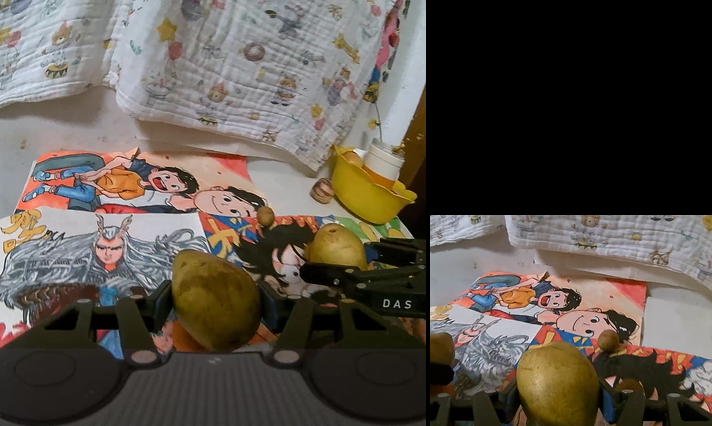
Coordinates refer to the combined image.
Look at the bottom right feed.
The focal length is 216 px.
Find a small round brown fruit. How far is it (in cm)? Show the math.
Pixel: (609, 339)
Edges: (597, 341), (620, 341)
Apparent size = 620 - 597 = 23 px
True size ~ 2.8 cm
Depth = focal length * true size / apparent size = 216 * 2.8 / 23 = 26.3 cm
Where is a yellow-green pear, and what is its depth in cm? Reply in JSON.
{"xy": [558, 391], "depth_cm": 10.5}
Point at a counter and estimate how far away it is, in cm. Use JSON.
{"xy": [677, 316], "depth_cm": 31.4}
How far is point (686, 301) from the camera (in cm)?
33.7
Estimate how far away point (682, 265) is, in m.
0.290
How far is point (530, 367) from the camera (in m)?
0.115
